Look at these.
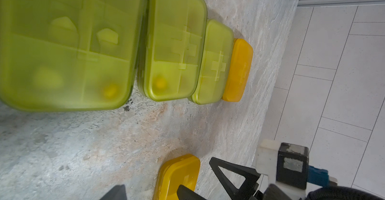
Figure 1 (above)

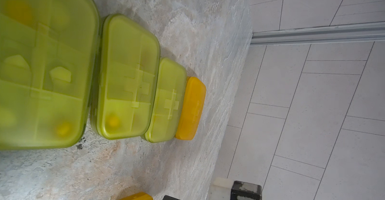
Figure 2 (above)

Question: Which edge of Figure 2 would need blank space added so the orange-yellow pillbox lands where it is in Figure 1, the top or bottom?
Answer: Bottom

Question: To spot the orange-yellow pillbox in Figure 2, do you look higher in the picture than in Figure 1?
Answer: No

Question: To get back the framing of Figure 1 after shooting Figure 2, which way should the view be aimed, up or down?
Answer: Down

